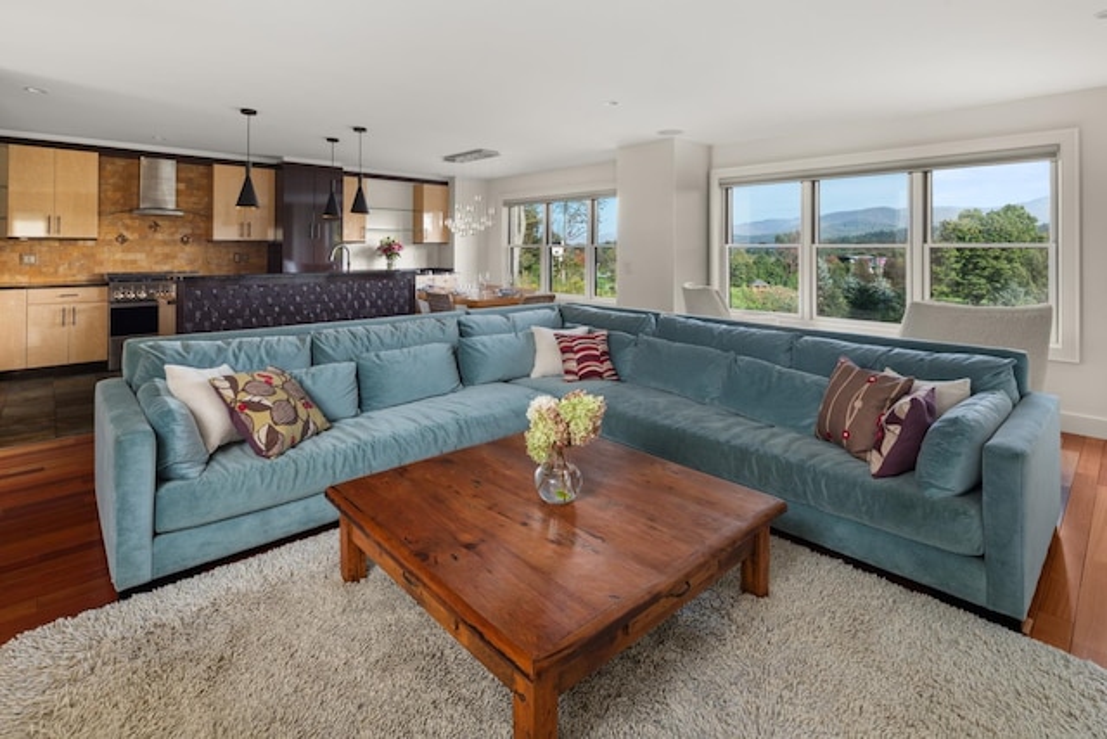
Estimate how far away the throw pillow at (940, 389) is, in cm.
261.0
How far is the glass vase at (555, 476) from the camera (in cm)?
216.2
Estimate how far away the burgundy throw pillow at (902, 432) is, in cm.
242.4
